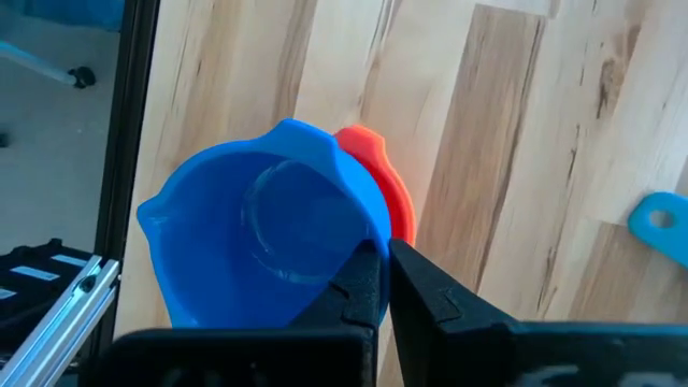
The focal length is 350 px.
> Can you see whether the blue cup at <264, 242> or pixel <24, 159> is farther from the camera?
pixel <24, 159>
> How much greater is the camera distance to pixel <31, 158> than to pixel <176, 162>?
approximately 98.6 cm
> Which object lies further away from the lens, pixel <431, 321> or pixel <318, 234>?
pixel <318, 234>
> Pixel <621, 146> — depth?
approximately 19.4 cm
